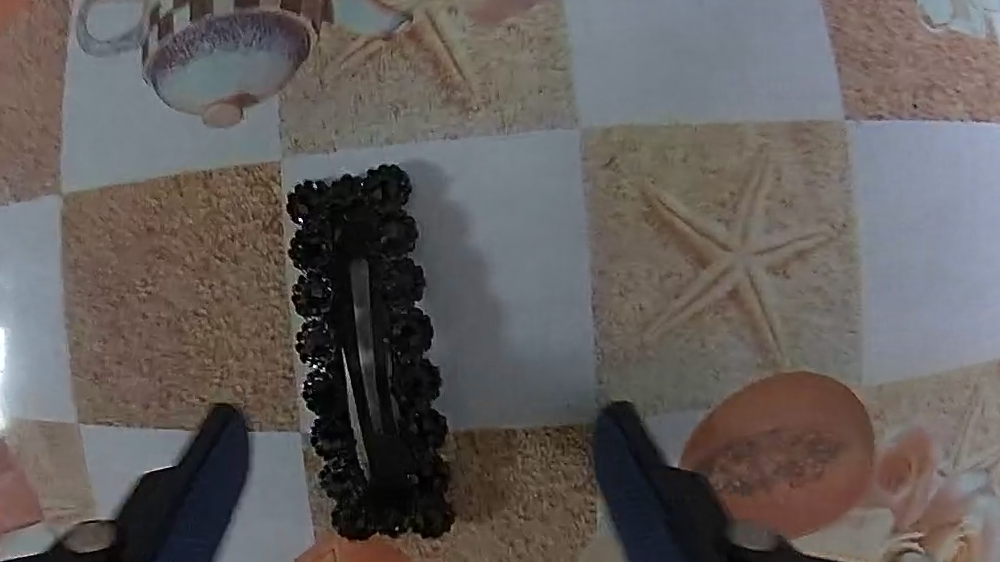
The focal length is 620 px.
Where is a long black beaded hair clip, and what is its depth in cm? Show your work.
Position in the image: (371, 385)
Edge pixels: (339, 178), (394, 535)
Apparent size = √((394 - 339)² + (535 - 178)²) = 361 px
True size ≈ 7.7 cm
Distance from the camera = focal length · true size / apparent size = 620 · 7.7 / 361 = 13.2 cm
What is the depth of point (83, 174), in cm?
14.4
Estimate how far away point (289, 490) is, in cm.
13.5
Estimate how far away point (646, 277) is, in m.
0.123
